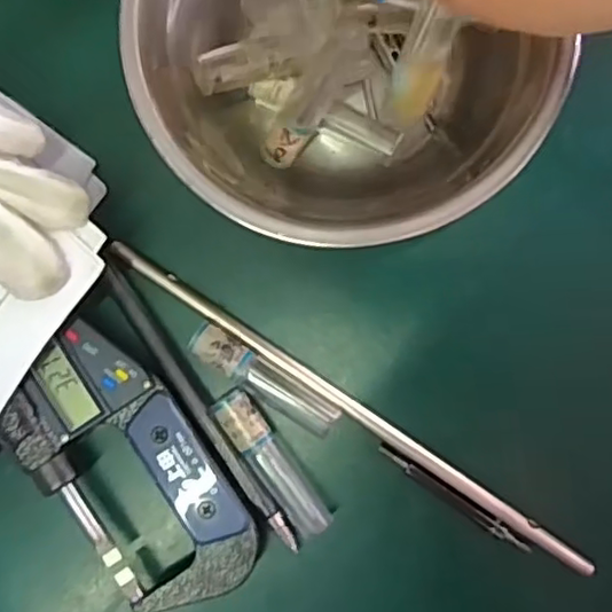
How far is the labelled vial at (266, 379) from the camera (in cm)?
25.4
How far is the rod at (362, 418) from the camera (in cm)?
25.6
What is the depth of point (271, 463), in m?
0.251
